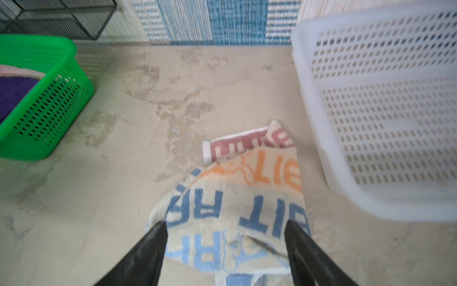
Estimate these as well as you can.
(1) What lateral correction lines the TCP up with the lettered towel @ (227, 211)? Answer in a sentence.
Solution: The sideways correction needed to align the end effector with the lettered towel @ (227, 211) is 0.4cm right.
(2) Which way is the green basket @ (37, 123), left or right of the gripper jaws? Answer in a sentence.
Solution: From the hand's current position, the green basket @ (37, 123) is to the left.
